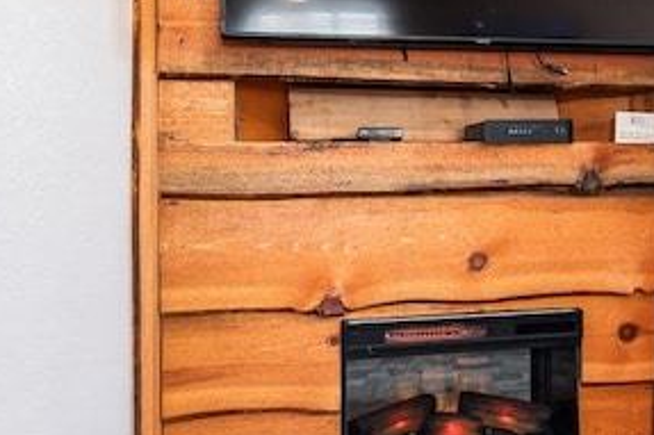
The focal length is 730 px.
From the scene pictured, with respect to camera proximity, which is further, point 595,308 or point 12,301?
point 595,308

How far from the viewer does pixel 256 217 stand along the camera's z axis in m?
1.70

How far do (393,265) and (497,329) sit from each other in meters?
0.31

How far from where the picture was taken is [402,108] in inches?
71.5

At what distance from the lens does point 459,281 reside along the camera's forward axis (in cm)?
175

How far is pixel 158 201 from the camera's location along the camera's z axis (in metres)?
1.68

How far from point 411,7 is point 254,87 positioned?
17.1 inches

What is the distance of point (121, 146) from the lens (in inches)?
64.6

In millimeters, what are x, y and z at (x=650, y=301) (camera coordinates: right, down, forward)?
(829, 218, 1792)

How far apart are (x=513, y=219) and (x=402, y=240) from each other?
0.28m

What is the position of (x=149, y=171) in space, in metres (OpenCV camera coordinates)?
(-0.37, -0.10, 1.66)

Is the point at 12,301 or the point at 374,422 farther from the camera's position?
the point at 374,422

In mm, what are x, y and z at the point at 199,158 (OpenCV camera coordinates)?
(-271, -134, 1674)

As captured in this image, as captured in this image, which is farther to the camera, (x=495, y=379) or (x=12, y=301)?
(x=495, y=379)

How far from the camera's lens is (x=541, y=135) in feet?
5.52

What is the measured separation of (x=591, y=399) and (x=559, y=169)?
59 cm

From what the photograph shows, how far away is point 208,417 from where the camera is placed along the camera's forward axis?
1745mm

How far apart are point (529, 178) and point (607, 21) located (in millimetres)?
420

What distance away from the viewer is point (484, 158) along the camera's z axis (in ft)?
5.64

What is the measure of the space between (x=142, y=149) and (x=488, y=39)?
2.63ft

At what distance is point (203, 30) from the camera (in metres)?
1.65
